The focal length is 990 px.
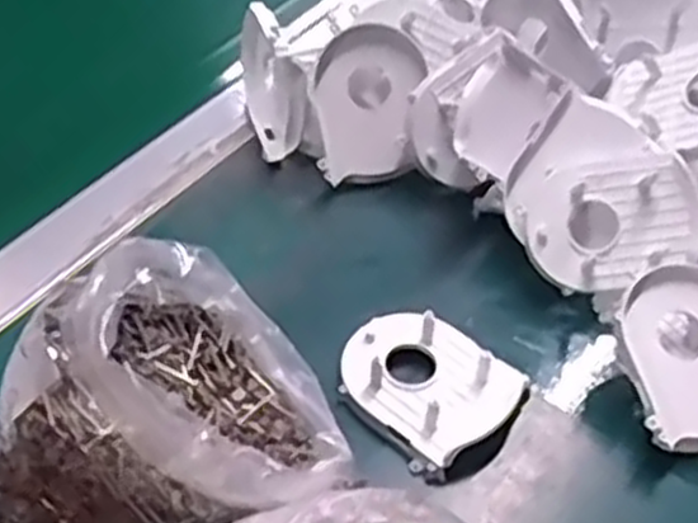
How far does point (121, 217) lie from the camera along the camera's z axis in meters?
0.53

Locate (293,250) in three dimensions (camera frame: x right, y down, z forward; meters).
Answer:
(-0.031, -0.006, 0.550)

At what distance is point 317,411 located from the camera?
0.40 metres

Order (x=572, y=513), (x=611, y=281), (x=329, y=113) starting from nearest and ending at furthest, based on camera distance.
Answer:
(x=572, y=513), (x=611, y=281), (x=329, y=113)

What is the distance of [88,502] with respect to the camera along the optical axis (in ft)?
1.17

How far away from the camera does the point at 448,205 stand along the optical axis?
0.55 meters

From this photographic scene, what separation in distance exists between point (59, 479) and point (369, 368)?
152mm

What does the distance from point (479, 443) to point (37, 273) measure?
242 mm

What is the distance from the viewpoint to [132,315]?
39.1cm

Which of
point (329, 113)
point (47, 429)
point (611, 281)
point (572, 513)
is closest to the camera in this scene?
point (47, 429)

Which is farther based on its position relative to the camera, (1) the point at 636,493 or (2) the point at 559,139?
(2) the point at 559,139

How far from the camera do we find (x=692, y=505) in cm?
43.0

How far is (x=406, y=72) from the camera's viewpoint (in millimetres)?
541

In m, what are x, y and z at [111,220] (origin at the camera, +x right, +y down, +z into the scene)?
(-0.127, -0.022, 0.530)

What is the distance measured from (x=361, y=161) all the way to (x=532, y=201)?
0.10m

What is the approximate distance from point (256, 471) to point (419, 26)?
0.957ft

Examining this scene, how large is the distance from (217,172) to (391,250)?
107 mm

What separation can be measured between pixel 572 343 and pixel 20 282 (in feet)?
0.93

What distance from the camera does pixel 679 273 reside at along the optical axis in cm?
46.2

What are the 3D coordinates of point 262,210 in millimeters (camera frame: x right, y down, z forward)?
(-48, -28, 552)

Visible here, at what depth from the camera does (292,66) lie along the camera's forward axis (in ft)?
1.72

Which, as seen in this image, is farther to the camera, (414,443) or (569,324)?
(569,324)

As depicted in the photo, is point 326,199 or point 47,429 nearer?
point 47,429
